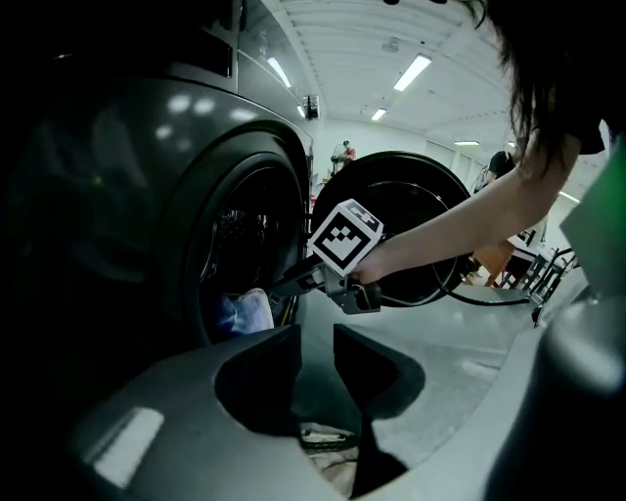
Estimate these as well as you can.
How far from the camera would you say point (347, 125) is, in m?
4.018
Could you work out the distance between point (324, 143) and point (200, 216), in m?
5.609
How far is it from point (215, 154) over to point (304, 204), in m?
0.332
Tell me how much more distant point (324, 143) is than point (200, 216). [m]
4.213
Checking: how far is point (309, 155) from my camera right now, in m?
0.345
What's the depth to point (304, 204), in m?
0.402
